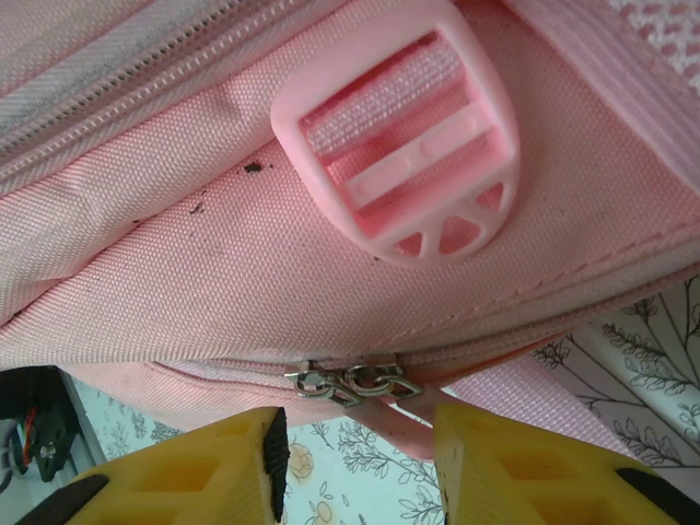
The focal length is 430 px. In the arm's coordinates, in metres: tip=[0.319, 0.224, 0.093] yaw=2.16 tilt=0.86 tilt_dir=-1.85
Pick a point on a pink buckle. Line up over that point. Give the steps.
Pink buckle: at (405, 165)
Where the gripper would land: (369, 421)
Error right in the image ≈ 0.029 m
Error up in the image ≈ 0.045 m
Image right, in the arm's axes = (cos(yaw), sin(yaw)) = (cos(2.16), sin(2.16)) = (-0.556, 0.831)
Image up, in the arm's axes = (-sin(yaw), cos(yaw)) = (-0.831, -0.556)
Move = error right × image right + error up × image up = 0.029 × (-0.556, 0.831) + 0.045 × (-0.831, -0.556) = (-0.054, -0.001) m
Target = tip + move = (0.319, 0.224) + (-0.054, -0.001) = (0.265, 0.223) m
Distance to move = √((-0.054)² + (-0.001)²) = 0.054 m
Already lined up (within 0.02 m)? 0.054 ≥ 0.02, so no
